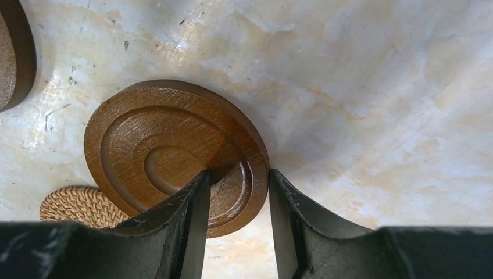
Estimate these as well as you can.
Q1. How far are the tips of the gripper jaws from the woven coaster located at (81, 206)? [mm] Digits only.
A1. 124

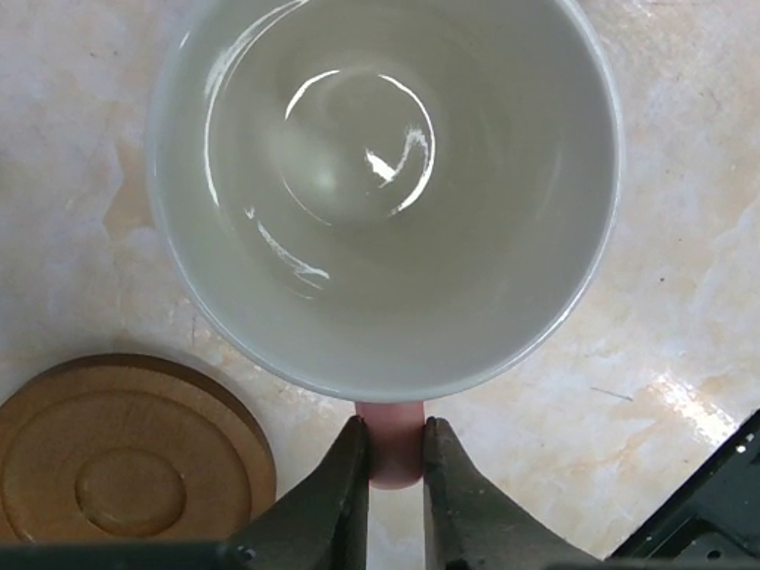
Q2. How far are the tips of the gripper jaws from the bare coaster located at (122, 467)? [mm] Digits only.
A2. 137

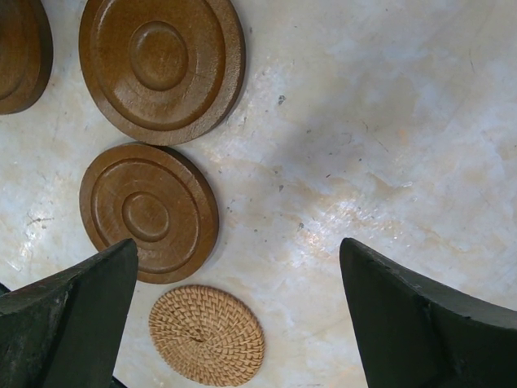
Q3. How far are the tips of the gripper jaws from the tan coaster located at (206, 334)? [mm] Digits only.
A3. 166

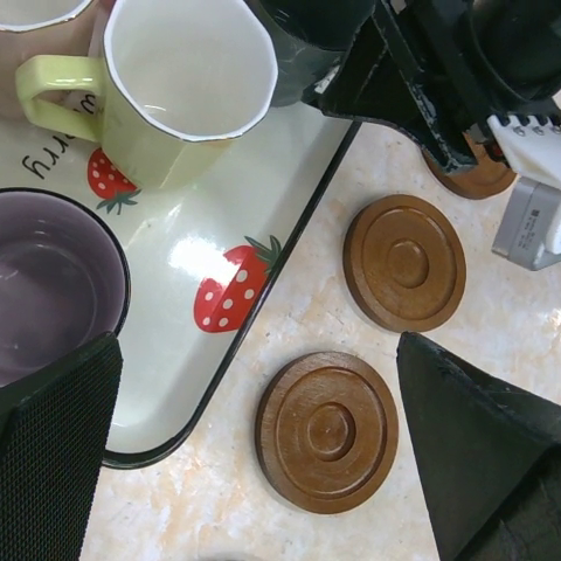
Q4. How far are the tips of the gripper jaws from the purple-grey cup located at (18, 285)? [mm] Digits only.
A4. 196

